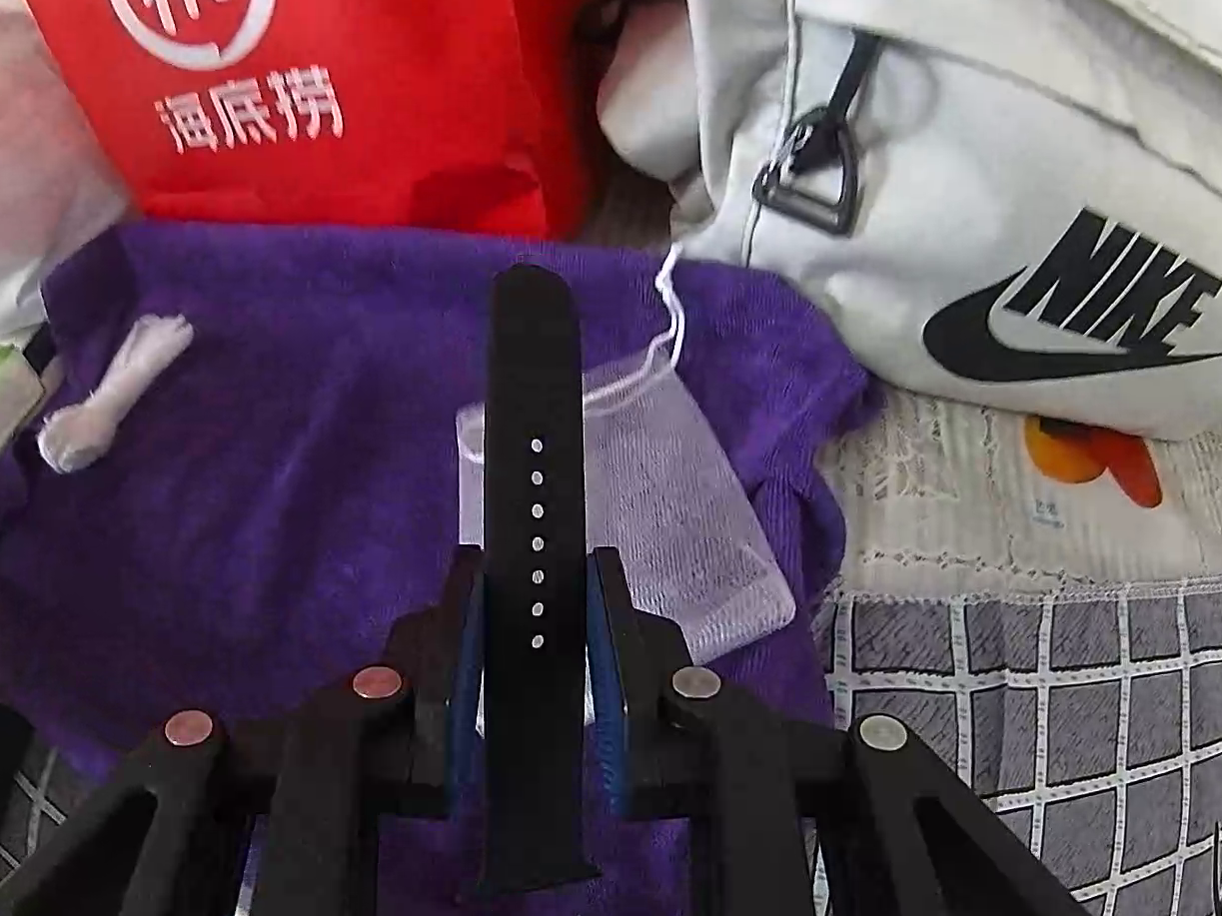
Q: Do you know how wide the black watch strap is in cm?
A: 1.8 cm
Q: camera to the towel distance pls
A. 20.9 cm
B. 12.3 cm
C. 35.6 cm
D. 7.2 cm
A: A. 20.9 cm
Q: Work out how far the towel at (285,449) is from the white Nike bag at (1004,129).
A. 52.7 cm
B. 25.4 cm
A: B. 25.4 cm
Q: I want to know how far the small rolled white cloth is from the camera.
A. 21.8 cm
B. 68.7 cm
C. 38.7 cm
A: A. 21.8 cm
